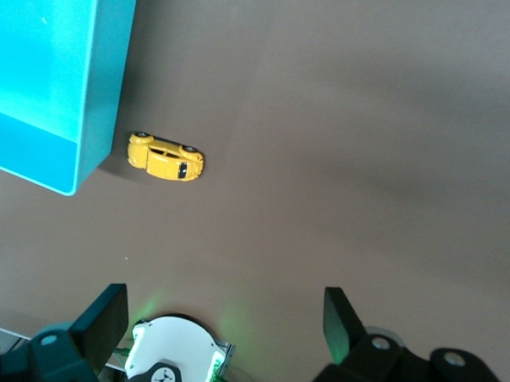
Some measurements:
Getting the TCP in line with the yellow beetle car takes 9.8 centimetres left and 6.6 centimetres up.
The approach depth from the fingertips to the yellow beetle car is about 27.9 centimetres.
